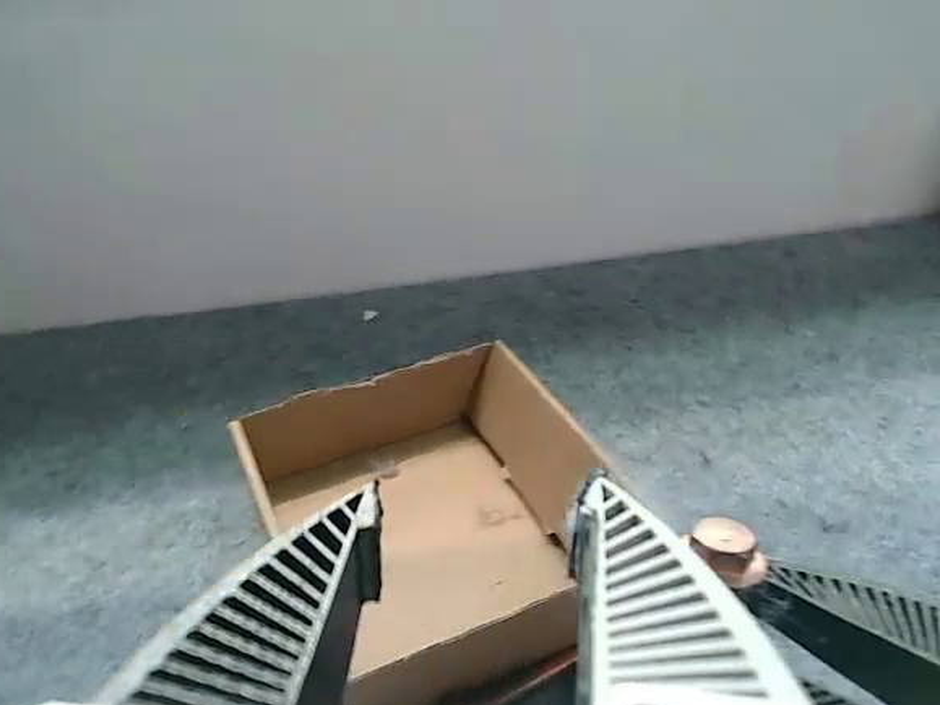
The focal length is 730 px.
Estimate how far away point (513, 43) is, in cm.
44.9
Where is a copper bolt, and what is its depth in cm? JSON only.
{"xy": [718, 540], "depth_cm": 17.3}
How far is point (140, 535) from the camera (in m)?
0.376
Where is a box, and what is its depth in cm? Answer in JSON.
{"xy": [476, 454], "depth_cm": 40.9}
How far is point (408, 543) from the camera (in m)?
0.363
